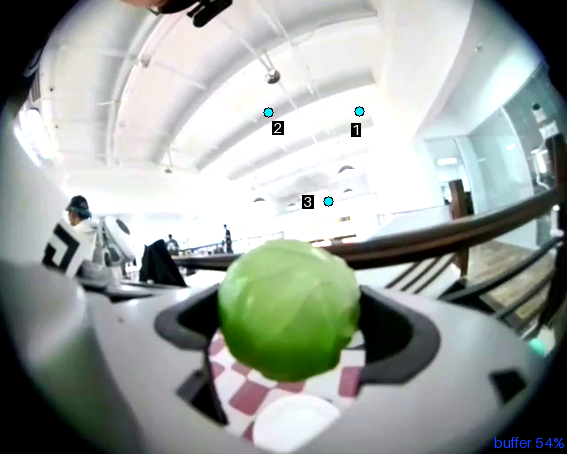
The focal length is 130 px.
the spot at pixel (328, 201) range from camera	21.2 ft
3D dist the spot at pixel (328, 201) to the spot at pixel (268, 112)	16.3 ft
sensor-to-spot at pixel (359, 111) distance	7.6 ft
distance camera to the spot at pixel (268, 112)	7.6 ft
